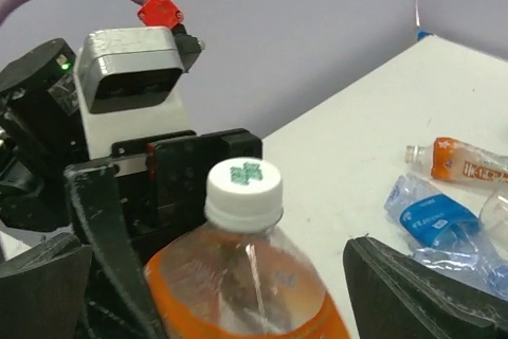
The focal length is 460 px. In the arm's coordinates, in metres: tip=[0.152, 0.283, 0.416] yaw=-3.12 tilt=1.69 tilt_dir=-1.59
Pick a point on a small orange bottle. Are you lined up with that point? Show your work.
Small orange bottle: at (245, 304)
Going straight down, the gripper lands at: (254, 313)
Offset right in the picture ≈ -0.004 m
Offset up in the picture ≈ 0.004 m
Picture right, in the arm's axes = (cos(yaw), sin(yaw)) = (cos(-3.12), sin(-3.12)) = (-1.000, -0.022)
Picture up, in the arm's axes = (-sin(yaw), cos(yaw)) = (0.022, -1.000)
Move = offset right × picture right + offset up × picture up = -0.004 × (-1.000, -0.022) + 0.004 × (0.022, -1.000) = (0.004, -0.004) m
New position = tip + move = (0.152, 0.283) + (0.004, -0.004) = (0.156, 0.279) m
Length of the move = √(0.004² + (-0.004)²) = 0.006 m
Lined up (within 0.02 m)? 0.006 < 0.02, so yes
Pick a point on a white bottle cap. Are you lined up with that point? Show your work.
White bottle cap: at (245, 183)
Going straight down, the gripper lands at: (254, 313)
Offset right in the picture ≈ 0.009 m
Offset up in the picture ≈ 0.033 m
Picture right, in the arm's axes = (cos(yaw), sin(yaw)) = (cos(-3.12), sin(-3.12)) = (-1.000, -0.022)
Picture up, in the arm's axes = (-sin(yaw), cos(yaw)) = (0.022, -1.000)
Move = offset right × picture right + offset up × picture up = 0.009 × (-1.000, -0.022) + 0.033 × (0.022, -1.000) = (-0.008, -0.033) m
New position = tip + move = (0.152, 0.283) + (-0.008, -0.033) = (0.144, 0.250) m
Length of the move = √((-0.008)² + (-0.033)²) = 0.034 m
Lined up (within 0.02 m)? 0.034 ≥ 0.02, so no
